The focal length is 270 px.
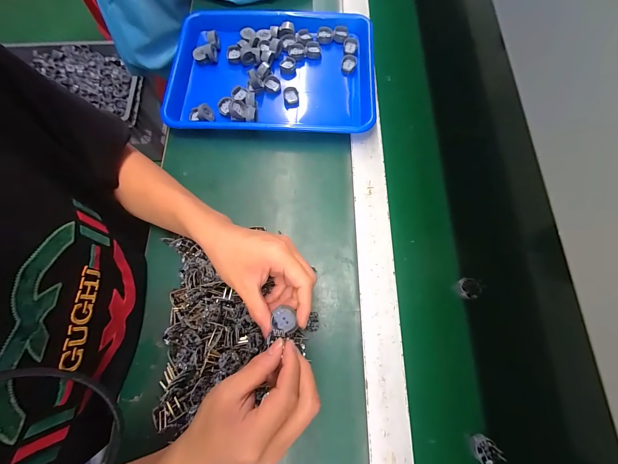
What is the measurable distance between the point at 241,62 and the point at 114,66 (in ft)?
3.48

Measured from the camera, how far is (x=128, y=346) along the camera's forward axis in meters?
0.34

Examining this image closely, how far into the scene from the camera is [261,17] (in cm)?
48.4

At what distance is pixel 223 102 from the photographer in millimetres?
443

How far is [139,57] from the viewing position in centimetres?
68.7

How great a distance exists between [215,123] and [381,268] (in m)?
0.33

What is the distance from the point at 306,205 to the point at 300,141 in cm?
11.6

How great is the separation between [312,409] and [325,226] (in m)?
0.23

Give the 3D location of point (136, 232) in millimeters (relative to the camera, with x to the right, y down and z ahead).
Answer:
(-233, 1, 368)

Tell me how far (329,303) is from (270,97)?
35.2cm

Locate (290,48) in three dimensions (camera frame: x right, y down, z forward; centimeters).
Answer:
(-3.2, -32.3, 47.9)

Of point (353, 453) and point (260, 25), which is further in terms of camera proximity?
point (260, 25)

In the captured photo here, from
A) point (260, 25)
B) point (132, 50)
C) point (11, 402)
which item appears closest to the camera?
point (11, 402)

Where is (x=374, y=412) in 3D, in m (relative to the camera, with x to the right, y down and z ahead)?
(0.077, 0.213, 0.320)

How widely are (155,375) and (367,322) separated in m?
0.27

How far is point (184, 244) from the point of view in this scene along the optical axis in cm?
36.6

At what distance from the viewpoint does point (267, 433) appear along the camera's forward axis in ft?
0.63

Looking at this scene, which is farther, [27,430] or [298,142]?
[298,142]

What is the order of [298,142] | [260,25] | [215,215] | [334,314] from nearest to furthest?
[215,215] → [334,314] → [298,142] → [260,25]

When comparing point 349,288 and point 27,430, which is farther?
point 349,288

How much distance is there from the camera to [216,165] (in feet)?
1.41

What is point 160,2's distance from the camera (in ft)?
1.85

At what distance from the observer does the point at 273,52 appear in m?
0.47
